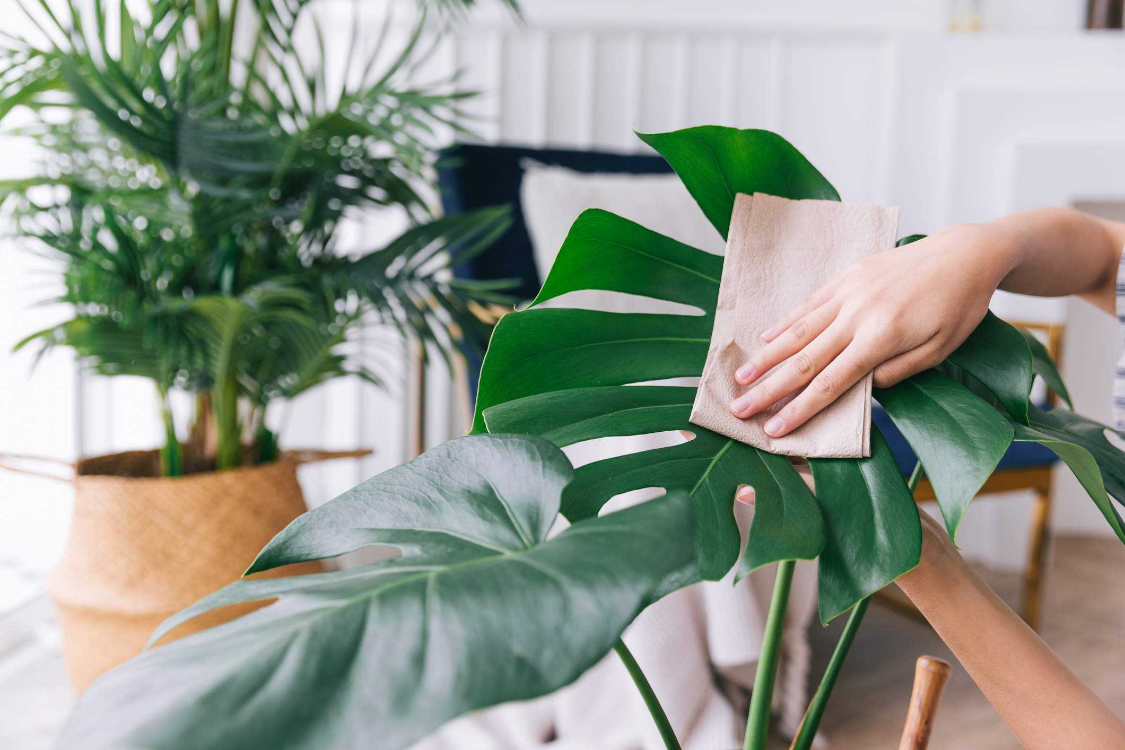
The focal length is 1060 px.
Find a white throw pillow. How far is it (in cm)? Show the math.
Pixel: (615, 197)
Endpoints: (520, 201), (709, 221)
Apparent size = sqrt((709 - 520)^2 + (221 - 201)^2) = 190 px
Physical size ≈ 29.7 cm
Depth = focal length * physical size / apparent size = 1060 * 29.7 / 190 = 165.7 cm
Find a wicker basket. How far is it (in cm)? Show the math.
Pixel: (160, 550)
Endpoints: (59, 617), (333, 455)
Apparent size = sqrt((333 - 59)^2 + (617 - 455)^2) = 318 px
Physical size ≈ 37.4 cm
Depth = focal length * physical size / apparent size = 1060 * 37.4 / 318 = 124.7 cm
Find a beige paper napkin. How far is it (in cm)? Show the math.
Pixel: (774, 289)
Endpoints: (769, 451), (801, 201)
Apparent size = sqrt((801 - 769)^2 + (451 - 201)^2) = 252 px
Physical size ≈ 15.6 cm
Depth = focal length * physical size / apparent size = 1060 * 15.6 / 252 = 65.6 cm
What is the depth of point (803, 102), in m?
2.343
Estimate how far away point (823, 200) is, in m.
0.667
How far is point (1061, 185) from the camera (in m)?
2.208
